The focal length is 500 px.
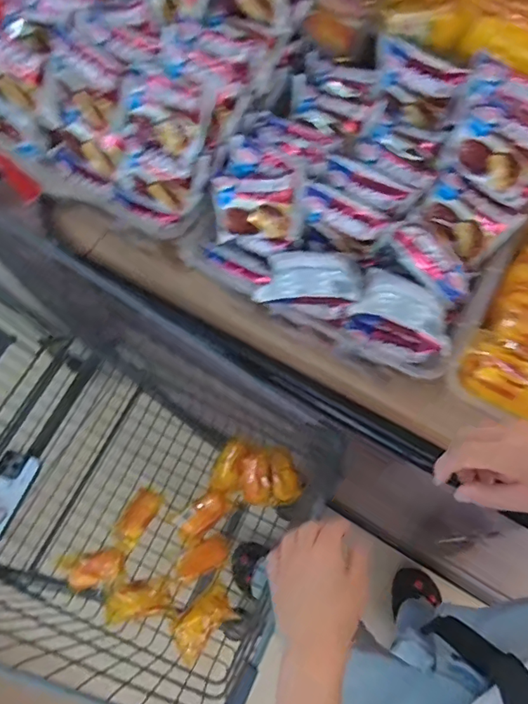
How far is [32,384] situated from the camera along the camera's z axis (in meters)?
0.885

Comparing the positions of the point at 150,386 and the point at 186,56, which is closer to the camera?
the point at 186,56

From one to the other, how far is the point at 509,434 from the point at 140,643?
647mm

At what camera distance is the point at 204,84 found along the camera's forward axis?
0.495 meters

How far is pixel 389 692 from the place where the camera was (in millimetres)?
490

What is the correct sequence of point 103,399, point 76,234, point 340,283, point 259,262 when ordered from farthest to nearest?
point 103,399 > point 76,234 > point 259,262 > point 340,283

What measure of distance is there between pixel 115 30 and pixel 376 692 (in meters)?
0.720

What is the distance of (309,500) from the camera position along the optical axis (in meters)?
1.186

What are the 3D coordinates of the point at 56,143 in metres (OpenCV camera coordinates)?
(-0.244, -0.244, 0.587)

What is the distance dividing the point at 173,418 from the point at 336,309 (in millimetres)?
489

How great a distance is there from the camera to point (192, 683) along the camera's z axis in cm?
68.7

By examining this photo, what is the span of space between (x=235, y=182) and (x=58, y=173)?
23.1cm

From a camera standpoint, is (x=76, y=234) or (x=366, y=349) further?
(x=76, y=234)

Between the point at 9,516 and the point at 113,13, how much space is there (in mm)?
746

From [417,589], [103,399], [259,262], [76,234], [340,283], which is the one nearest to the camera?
[340,283]

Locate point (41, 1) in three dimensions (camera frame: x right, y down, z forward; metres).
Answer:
(-0.247, -0.388, 0.556)

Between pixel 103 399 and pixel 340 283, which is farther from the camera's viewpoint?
pixel 103 399

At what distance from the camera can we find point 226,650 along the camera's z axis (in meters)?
0.738

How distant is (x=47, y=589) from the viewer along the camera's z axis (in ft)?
2.664

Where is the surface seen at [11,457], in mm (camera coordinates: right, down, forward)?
(-435, 182, 855)

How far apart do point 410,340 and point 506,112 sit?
0.238 metres

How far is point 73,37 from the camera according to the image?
0.502m

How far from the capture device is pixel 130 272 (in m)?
0.712
